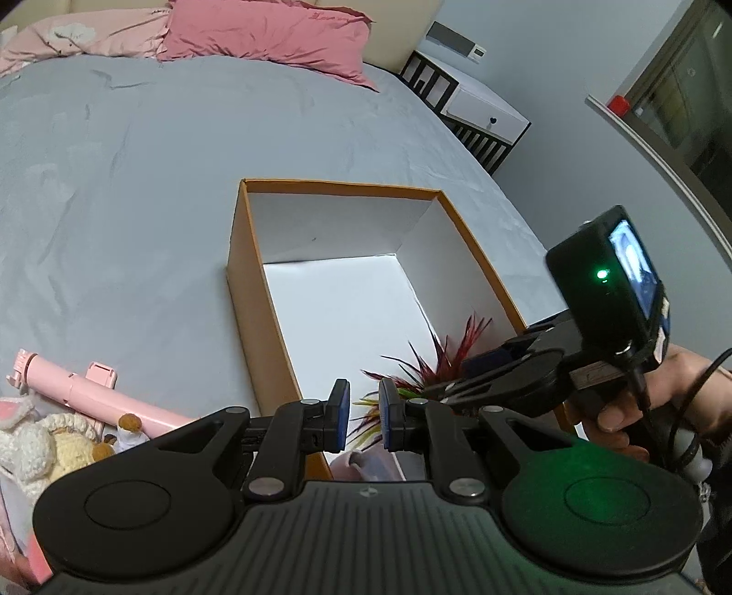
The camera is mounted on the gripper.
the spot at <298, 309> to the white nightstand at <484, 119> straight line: 124.4cm.
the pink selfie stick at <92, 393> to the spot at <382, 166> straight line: 57.8cm.
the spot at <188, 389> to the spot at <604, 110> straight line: 170.3cm.
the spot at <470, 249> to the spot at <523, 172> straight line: 138.3cm.
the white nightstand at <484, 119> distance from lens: 117.0cm.
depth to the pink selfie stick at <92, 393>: 18.4cm.
